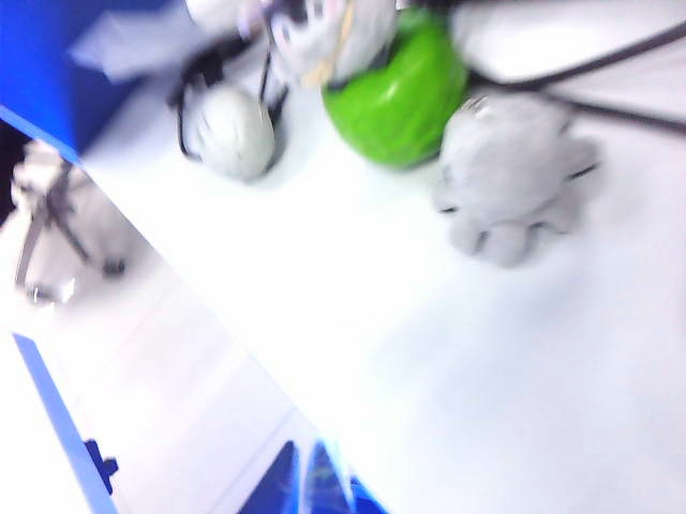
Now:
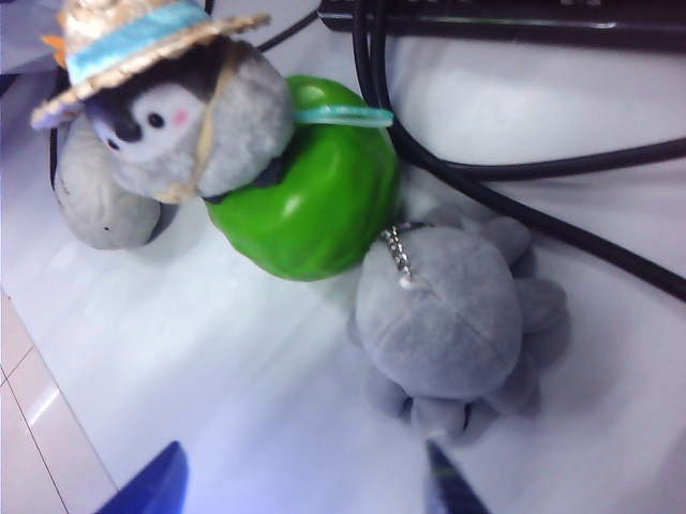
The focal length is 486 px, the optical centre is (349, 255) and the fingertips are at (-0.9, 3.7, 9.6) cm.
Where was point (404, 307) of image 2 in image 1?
[482, 132]
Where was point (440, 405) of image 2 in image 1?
[509, 226]
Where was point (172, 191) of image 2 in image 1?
[319, 67]
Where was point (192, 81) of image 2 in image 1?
out of view
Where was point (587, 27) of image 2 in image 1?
out of view
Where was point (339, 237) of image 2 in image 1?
[427, 110]
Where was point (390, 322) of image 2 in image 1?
[472, 144]
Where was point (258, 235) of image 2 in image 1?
[369, 110]
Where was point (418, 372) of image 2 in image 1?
[494, 179]
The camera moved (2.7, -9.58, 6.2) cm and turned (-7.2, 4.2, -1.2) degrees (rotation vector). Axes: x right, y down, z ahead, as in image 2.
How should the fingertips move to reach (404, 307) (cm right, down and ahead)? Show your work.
Same point in image 1: (482, 132)
Lens distortion: small
Without the rotation = (482, 132) rotated by (7.2, -4.2, 1.2) degrees = (452, 70)
Parallax in y = 70 - 307 = -237 px
Pixels from centre = 70 - 255 = -185 px
Depth = (focal length * move down - pixels from centre * move ahead) / parallax = (486 * (-9.58) - (-185) * 6.2) / (-237) = (-4655.88 - (-1147)) / (-237) = -3508.88 / (-237) = 14.8 cm
Right of the camera = (x - centre x) * depth / focal length = (404 - 349) * 14.8 / 486 = 1.7 cm
Down from the camera = (y - centre y) * depth / focal length = (307 - 255) * 14.8 / 486 = 1.6 cm
From the fingertips = (right, down, depth) - fingertips = (1.7, 1.6, 14.8) - (-0.9, 3.7, 9.6) = (2.6, -2.1, 5.2) cm
Between the fingers? no
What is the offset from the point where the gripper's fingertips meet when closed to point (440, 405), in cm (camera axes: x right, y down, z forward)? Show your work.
Same point in image 1: (509, 226)
Lens distortion: small
Without the rotation = (509, 226) rotated by (7.2, -4.2, 1.2) degrees = (474, 168)
Parallax in y = 168 - 405 = -237 px
Pixels from centre = 168 - 255 = -87 px
Depth = (focal length * move down - pixels from centre * move ahead) / parallax = (486 * (-9.58) - (-87) * 6.2) / (-237) = (-4655.88 - (-539.4)) / (-237) = -4116.48 / (-237) = 17.4 cm
Right of the camera = (x - centre x) * depth / focal length = (440 - 349) * 17.4 / 486 = 3.3 cm
Down from the camera = (y - centre y) * depth / focal length = (405 - 255) * 17.4 / 486 = 5.4 cm
From the fingertips = (right, down, depth) - fingertips = (3.3, 5.4, 17.4) - (-0.9, 3.7, 9.6) = (4.2, 1.7, 7.8) cm
Between the fingers? no
